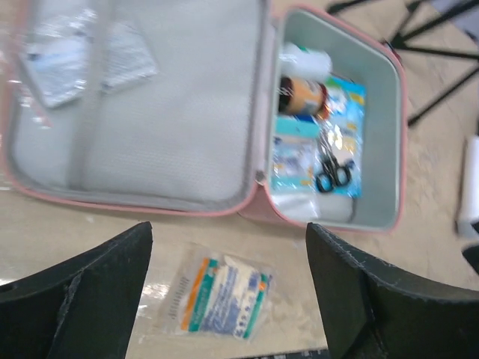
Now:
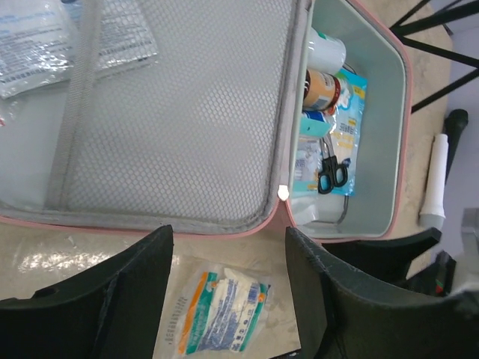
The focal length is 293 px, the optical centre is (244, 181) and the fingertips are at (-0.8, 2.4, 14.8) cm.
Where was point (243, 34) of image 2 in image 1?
[220, 51]
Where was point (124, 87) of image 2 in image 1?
[129, 98]
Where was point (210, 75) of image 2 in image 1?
[195, 85]
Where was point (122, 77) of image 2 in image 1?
[128, 91]
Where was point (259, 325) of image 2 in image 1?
[262, 315]
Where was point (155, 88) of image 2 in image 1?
[153, 97]
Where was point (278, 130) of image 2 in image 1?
[253, 125]
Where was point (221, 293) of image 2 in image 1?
[222, 278]
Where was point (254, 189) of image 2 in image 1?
[231, 174]
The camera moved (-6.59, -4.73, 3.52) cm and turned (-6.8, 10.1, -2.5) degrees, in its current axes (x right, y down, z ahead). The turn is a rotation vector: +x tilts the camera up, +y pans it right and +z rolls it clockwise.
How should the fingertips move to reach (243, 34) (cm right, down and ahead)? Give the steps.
Same point in image 1: (220, 51)
Lens distortion: small
With the camera's turn undone = (220, 51) rotated by (6.8, -10.1, 2.5) degrees = (170, 0)
Parallax in x = 170 - 243 = -73 px
Pixels from centre = 170 - 244 = -74 px
Depth = (focal length * move right - pixels from centre * move ahead) / parallax = (293 * (-6.59) - (-74) * 3.52) / (-73) = (-1930.87 - (-260.48)) / (-73) = -1670.39 / (-73) = 22.9 cm
Right of the camera = (x - centre x) * depth / focal length = (243 - 244) * 22.9 / 293 = -0.1 cm
Down from the camera = (y - centre y) * depth / focal length = (34 - 181) * 22.9 / 293 = -11.5 cm
From the fingertips = (right, down, depth) - fingertips = (-0.1, -11.5, 22.9) - (-0.8, 2.4, 14.8) = (0.7, -13.9, 8.1) cm
Would closing now pinch that exact spot? no
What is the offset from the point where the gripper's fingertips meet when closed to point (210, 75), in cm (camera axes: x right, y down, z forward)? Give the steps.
Same point in image 1: (195, 85)
Lens distortion: small
With the camera's turn undone = (195, 85) rotated by (6.8, -10.1, 2.5) degrees = (141, 36)
Parallax in x = 141 - 210 = -69 px
Pixels from centre = 141 - 244 = -103 px
Depth = (focal length * move right - pixels from centre * move ahead) / parallax = (293 * (-6.59) - (-103) * 3.52) / (-69) = (-1930.87 - (-362.56)) / (-69) = -1568.31 / (-69) = 22.7 cm
Right of the camera = (x - centre x) * depth / focal length = (210 - 244) * 22.7 / 293 = -2.6 cm
Down from the camera = (y - centre y) * depth / focal length = (75 - 181) * 22.7 / 293 = -8.2 cm
From the fingertips = (right, down, depth) - fingertips = (-2.6, -8.2, 22.7) - (-0.8, 2.4, 14.8) = (-1.8, -10.6, 7.9) cm
Would closing now pinch that exact spot? no
